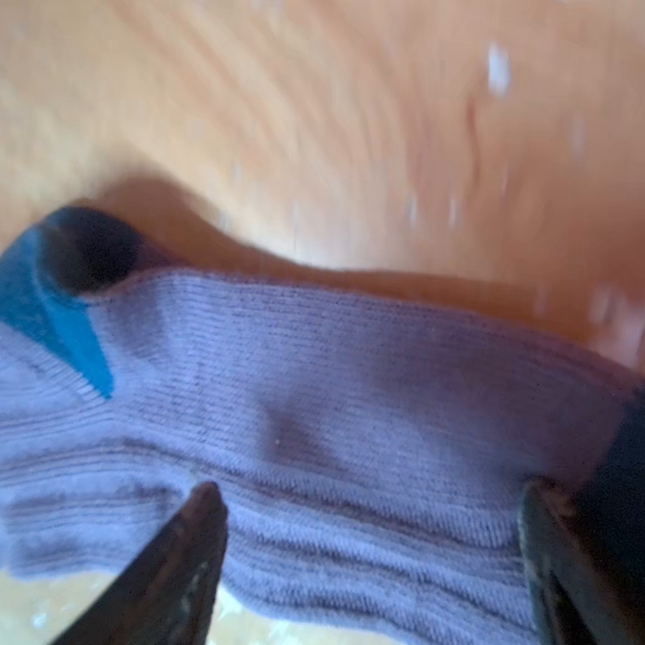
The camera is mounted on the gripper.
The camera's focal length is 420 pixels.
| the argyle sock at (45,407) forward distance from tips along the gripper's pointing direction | 4cm. |
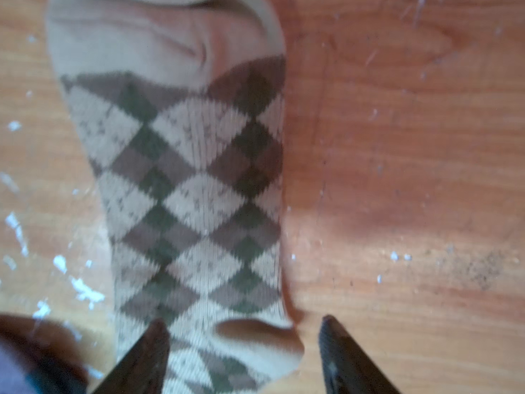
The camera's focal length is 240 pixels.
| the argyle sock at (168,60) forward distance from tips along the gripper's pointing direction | 3cm. |
